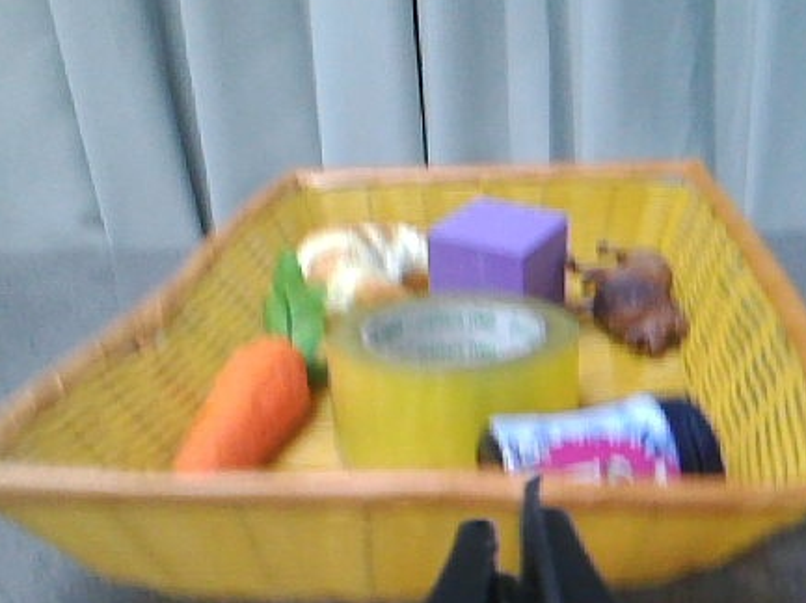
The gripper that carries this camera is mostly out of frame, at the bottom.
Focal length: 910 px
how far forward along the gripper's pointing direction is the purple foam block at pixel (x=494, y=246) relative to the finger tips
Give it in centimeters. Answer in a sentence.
Along the tool axis, the purple foam block at pixel (x=494, y=246) sits beyond the tool tip by 37.3 cm.
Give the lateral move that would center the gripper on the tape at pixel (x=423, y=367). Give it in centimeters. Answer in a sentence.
Centering the tool tip on the tape at pixel (x=423, y=367) calls for a sideways translation of 3.5 cm left.
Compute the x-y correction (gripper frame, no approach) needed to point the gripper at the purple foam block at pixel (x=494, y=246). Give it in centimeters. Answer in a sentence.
In the gripper's frame, pointing the fingers straight at the purple foam block at pixel (x=494, y=246) calls for a shift of 0.8 cm left and 5.5 cm down.
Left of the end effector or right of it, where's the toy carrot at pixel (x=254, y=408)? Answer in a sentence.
Aligning the TCP with the toy carrot at pixel (x=254, y=408) requires a shift to the left.
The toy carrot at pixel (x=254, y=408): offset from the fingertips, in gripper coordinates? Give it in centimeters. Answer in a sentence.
Measured from the fingertips in the tool frame, the toy carrot at pixel (x=254, y=408) lies 11.0 cm left, 9.6 cm down and 25.8 cm forward.
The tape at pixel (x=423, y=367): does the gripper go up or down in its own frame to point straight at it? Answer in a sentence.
For pointing at the tape at pixel (x=423, y=367), the required vertical shift in the gripper's own frame is down.
